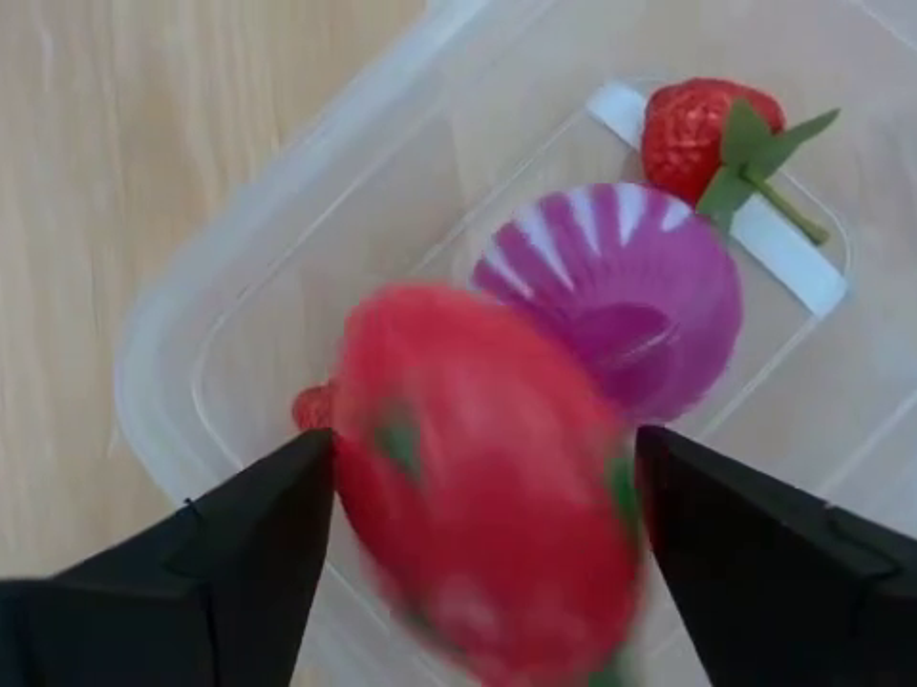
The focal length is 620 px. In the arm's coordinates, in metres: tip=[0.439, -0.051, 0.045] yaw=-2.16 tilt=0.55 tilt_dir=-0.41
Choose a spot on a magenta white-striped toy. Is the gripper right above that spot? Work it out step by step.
Magenta white-striped toy: at (604, 260)
Spot straight below the gripper: (485, 453)
Gap right in the image ≈ 0.022 m
Gap up in the image ≈ 0.033 m
Image right, in the arm's axes = (cos(yaw), sin(yaw)) = (cos(-2.16), sin(-2.16)) = (-0.556, -0.831)
Image up, in the arm's axes = (-sin(yaw), cos(yaw)) = (0.831, -0.556)
Move = gap right × image right + gap up × image up = 0.022 × (-0.556, -0.831) + 0.033 × (0.831, -0.556) = (0.015, -0.037) m
New position = tip + move = (0.439, -0.051) + (0.015, -0.037) = (0.454, -0.088) m
Length of the move = √(0.015² + (-0.037)²) = 0.040 m
Lined up (within 0.02 m)? 0.040 ≥ 0.02, so no
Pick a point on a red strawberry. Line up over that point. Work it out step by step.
Red strawberry: at (690, 105)
Spot straight below the gripper: (485, 453)
Gap right in the image ≈ 0.048 m
Gap up in the image ≈ 0.076 m
Image right, in the arm's axes = (cos(yaw), sin(yaw)) = (cos(-2.16), sin(-2.16)) = (-0.556, -0.831)
Image up, in the arm's axes = (-sin(yaw), cos(yaw)) = (0.831, -0.556)
Move = gap right × image right + gap up × image up = 0.048 × (-0.556, -0.831) + 0.076 × (0.831, -0.556) = (0.036, -0.082) m
New position = tip + move = (0.439, -0.051) + (0.036, -0.082) = (0.475, -0.133) m
Length of the move = √(0.036² + (-0.082)²) = 0.090 m
Already lined up (within 0.02 m)? 0.090 ≥ 0.02, so no
